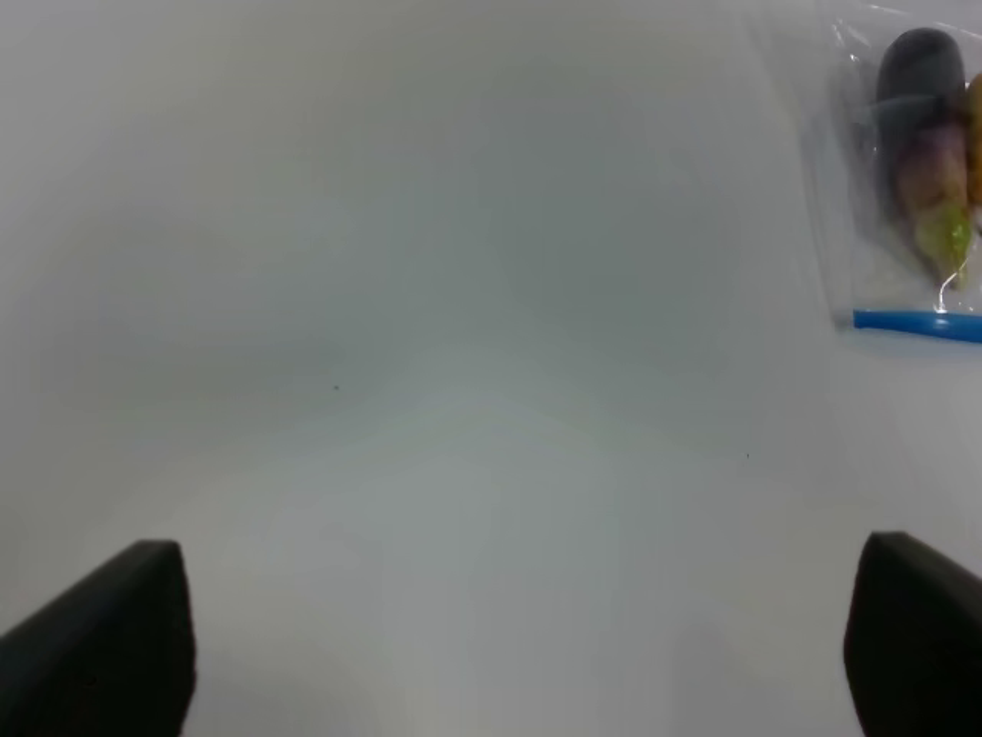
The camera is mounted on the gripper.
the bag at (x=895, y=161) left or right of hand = right
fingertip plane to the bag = 40 cm
